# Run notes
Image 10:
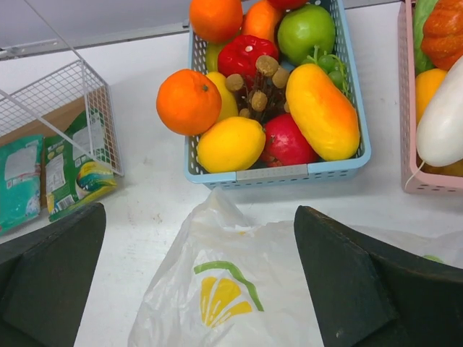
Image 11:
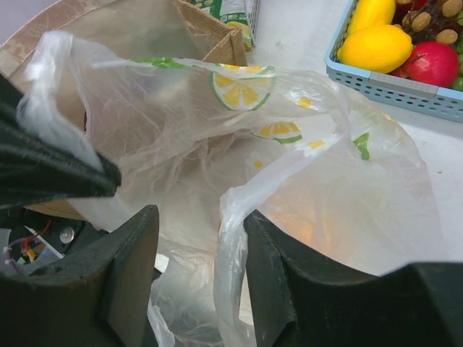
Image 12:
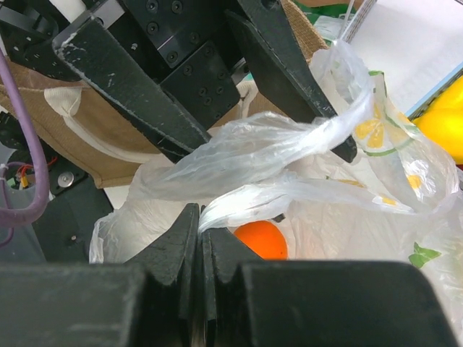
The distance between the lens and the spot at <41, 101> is 0.310 m.
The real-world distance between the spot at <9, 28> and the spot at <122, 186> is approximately 0.330 m.
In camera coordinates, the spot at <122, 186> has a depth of 0.517 m.
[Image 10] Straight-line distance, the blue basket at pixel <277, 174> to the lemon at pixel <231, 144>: 0.061 m.
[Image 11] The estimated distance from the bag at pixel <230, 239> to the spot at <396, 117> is 0.445 m.
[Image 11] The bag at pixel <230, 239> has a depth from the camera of 0.136 m.
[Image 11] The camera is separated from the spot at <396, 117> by 0.489 m.
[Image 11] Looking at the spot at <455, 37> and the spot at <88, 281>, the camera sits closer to the spot at <88, 281>.
